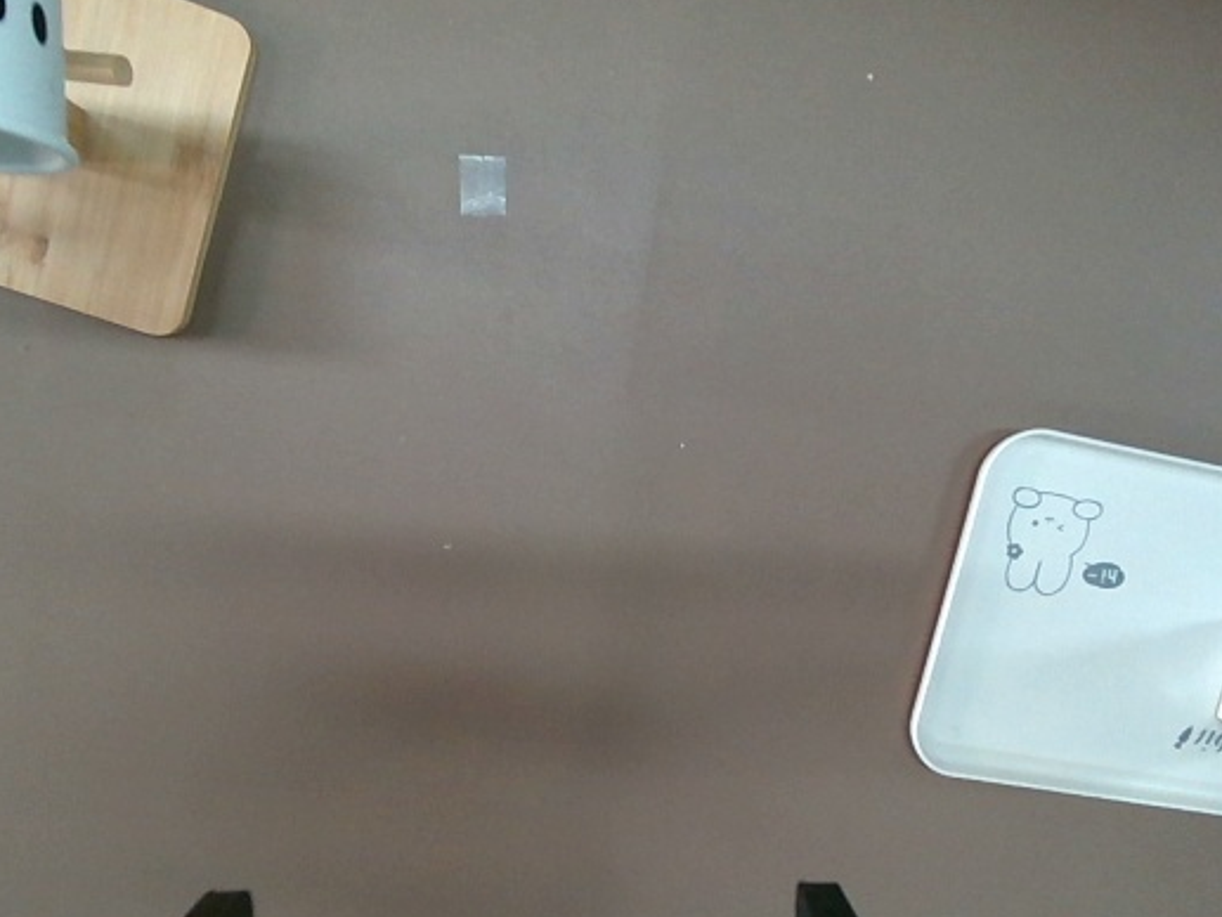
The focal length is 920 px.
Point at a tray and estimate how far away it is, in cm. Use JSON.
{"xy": [1114, 563], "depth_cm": 55.9}
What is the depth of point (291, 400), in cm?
49.1
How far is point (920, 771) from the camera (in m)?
0.577
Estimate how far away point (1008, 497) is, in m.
0.542
